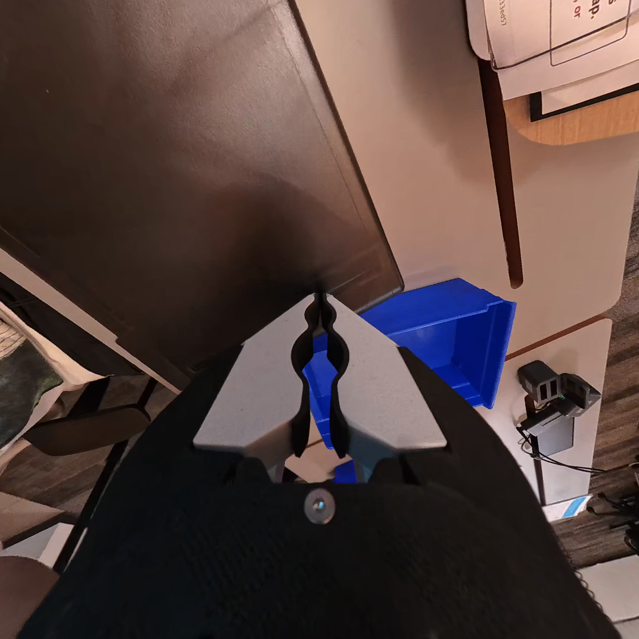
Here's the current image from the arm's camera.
- Estimate the distance from the camera to the beige table at x=432, y=173. In cm, please.
- 32.5 cm
- Estimate the distance from the camera to the spot at pixel x=251, y=344. In cm, please.
- 9.5 cm
- Estimate the distance from the camera to the spot at pixel x=607, y=83. In cm, please.
- 17.5 cm
- Estimate the distance from the camera to the dark cabinet at x=173, y=155. In cm, please.
- 11.0 cm
- Estimate the distance from the camera to the wooden board at x=566, y=125. In cm, please.
- 20.4 cm
- Estimate the distance from the camera to the spot at pixel x=312, y=309. In cm, please.
- 12.1 cm
